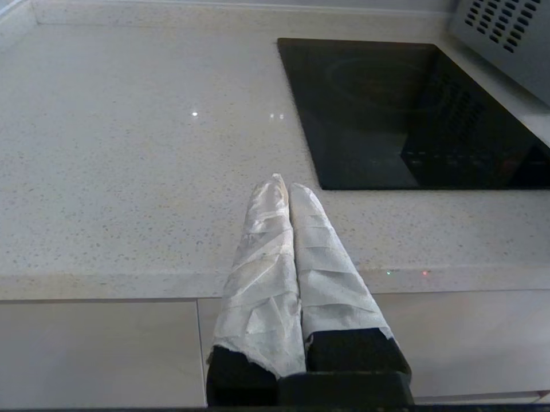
The spot at <118, 296> or the spot at <475, 379>: which one is nearer the camera?
Answer:
the spot at <118, 296>
Give me the depth of the counter at pixel <83, 160>. Answer in inches. No need to be exact. Spell it out.
Answer:
fifteen inches
What's the camera's distance to the spot at <527, 40>? Answer in inches. No need to be exact. Spell it out.
Answer:
twenty-three inches
I'd like to know the distance between the spot at <338, 215> and the counter at pixel <83, 160>. Answer in inches. No need to be exact. Spell it out.
Answer:
eleven inches
which one is more distant the spot at <338, 215> or the spot at <216, 268>
Answer:
the spot at <338, 215>
